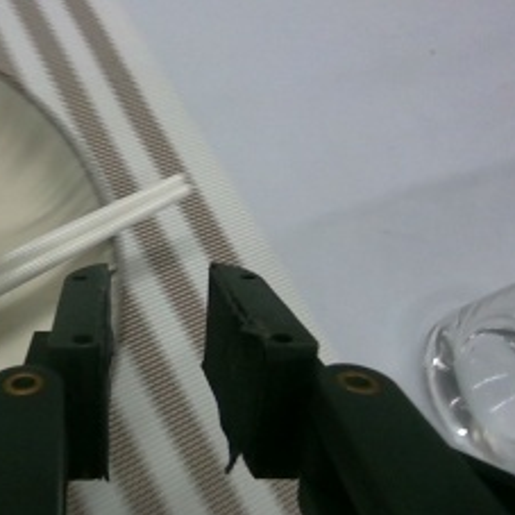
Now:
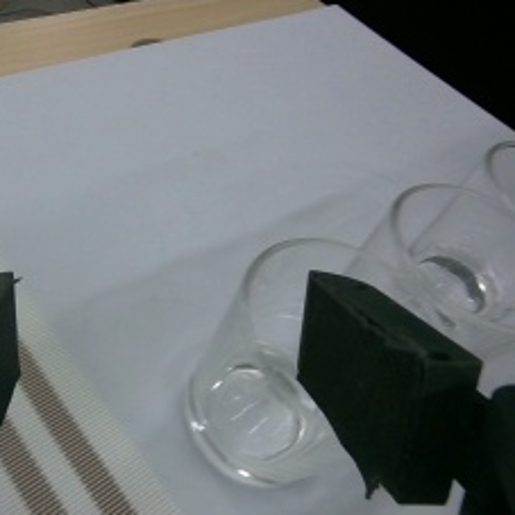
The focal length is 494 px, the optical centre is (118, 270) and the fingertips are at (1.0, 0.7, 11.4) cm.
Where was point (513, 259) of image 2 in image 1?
out of view
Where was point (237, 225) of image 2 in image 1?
[483, 151]
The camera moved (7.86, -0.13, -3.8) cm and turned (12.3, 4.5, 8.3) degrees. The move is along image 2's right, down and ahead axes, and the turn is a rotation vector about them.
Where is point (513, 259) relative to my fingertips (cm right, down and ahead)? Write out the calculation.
Same point in image 1: out of view, so can't triangulate
Depth by eye: about 21.0 cm
Right of the camera: about 17.0 cm
Down from the camera: about -0.5 cm
Offset = (right, down, depth) - fingertips = (17.0, -0.5, 21.0) - (1.0, 0.7, 11.4) = (16.0, -1.2, 9.6) cm
If I closed now, would that point be between the fingertips? no
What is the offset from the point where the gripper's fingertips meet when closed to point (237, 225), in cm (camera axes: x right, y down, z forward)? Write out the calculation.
Same point in image 1: (483, 151)
Lens distortion: small
With the camera's turn undone = (483, 151) rotated by (-12.3, -4.5, -8.3) degrees = (403, 218)
Disparity in x = 403 - 237 = 166 px
Pixels from centre = 403 - 118 = 285 px
Depth = (focal length * move right - pixels from centre * move ahead) / disparity = (494 * 7.86 - 285 * (-3.8)) / 166 = (3882.84 - (-1083)) / 166 = 4965.84 / 166 = 29.9 cm
Right of the camera = (x - centre x) * depth / focal length = (237 - 118) * 29.9 / 494 = 7.2 cm
Down from the camera = (y - centre y) * depth / focal length = (225 - 270) * 29.9 / 494 = -2.7 cm
Offset = (right, down, depth) - fingertips = (7.2, -2.7, 29.9) - (1.0, 0.7, 11.4) = (6.2, -3.4, 18.5) cm
If I closed now, would that point be between the fingertips? no
